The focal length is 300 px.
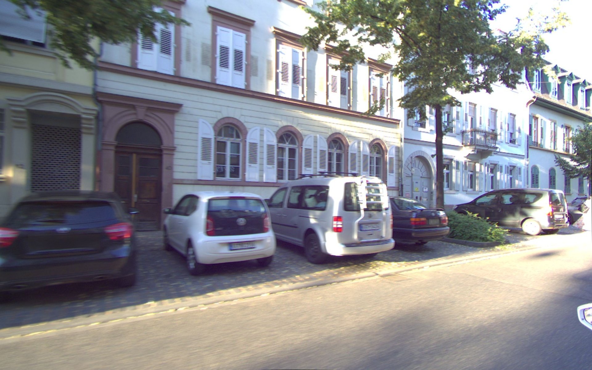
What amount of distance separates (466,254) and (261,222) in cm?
542

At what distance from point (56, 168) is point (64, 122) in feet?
4.52

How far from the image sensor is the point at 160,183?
10.6m

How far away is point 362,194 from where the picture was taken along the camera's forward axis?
20.0 ft

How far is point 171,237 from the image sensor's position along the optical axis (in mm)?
6577

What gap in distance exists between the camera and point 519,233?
11596 millimetres

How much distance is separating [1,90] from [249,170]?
7646 millimetres

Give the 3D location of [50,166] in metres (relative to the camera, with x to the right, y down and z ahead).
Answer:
(-9.13, -0.73, 11.17)

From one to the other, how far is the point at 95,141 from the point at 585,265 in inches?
524

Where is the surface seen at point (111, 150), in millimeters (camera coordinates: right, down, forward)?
(-6155, -1176, 10024)

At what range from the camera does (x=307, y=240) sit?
6.72 meters

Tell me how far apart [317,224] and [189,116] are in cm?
727

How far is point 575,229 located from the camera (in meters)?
13.3

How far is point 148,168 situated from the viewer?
34.9ft

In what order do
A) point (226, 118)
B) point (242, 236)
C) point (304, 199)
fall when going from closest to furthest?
point (242, 236), point (304, 199), point (226, 118)

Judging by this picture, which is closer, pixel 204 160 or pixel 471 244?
pixel 471 244

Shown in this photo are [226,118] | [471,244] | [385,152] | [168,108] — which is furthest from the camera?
[385,152]

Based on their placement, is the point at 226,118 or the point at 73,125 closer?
the point at 73,125

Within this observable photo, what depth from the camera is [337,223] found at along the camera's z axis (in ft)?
19.9

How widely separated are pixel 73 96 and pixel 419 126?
16310 mm

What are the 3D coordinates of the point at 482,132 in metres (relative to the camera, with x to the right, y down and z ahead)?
(12.87, -3.69, 21.17)

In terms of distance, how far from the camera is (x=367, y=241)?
6149 mm

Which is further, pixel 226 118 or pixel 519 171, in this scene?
pixel 519 171
